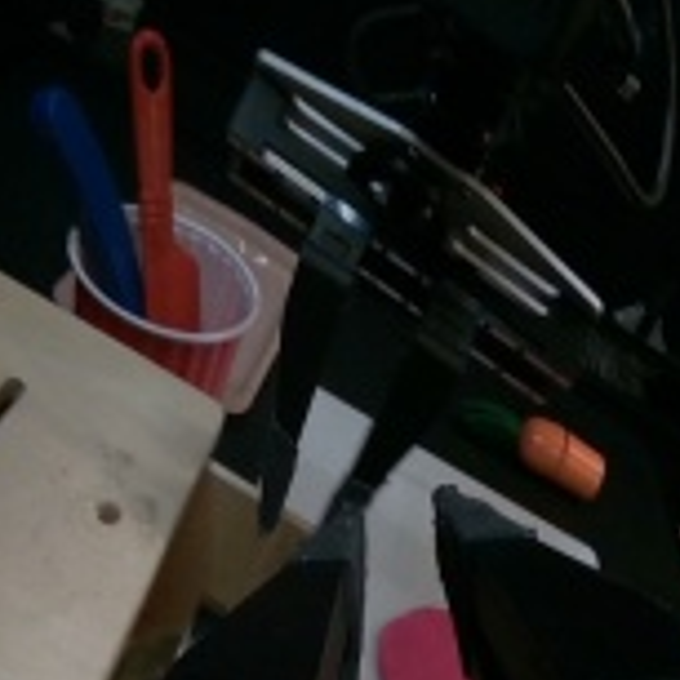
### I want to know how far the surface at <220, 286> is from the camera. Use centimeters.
37.5 cm

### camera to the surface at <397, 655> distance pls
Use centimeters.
35.6 cm

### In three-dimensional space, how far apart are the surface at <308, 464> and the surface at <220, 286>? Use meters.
0.102 m

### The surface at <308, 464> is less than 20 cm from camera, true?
no

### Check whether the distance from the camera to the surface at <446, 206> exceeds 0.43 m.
no

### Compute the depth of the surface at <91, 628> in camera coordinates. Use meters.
0.201 m

